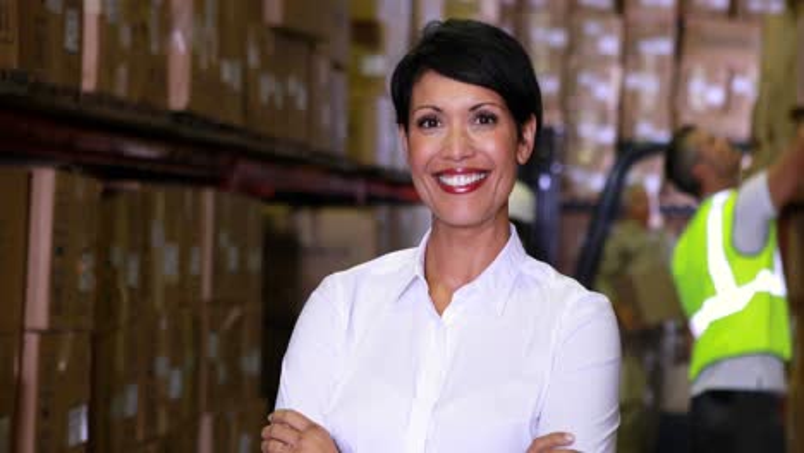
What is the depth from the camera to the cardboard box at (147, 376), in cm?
354.7
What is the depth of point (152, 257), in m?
3.60
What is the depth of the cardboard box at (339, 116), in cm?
569.9
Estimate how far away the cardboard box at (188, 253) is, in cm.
389.3
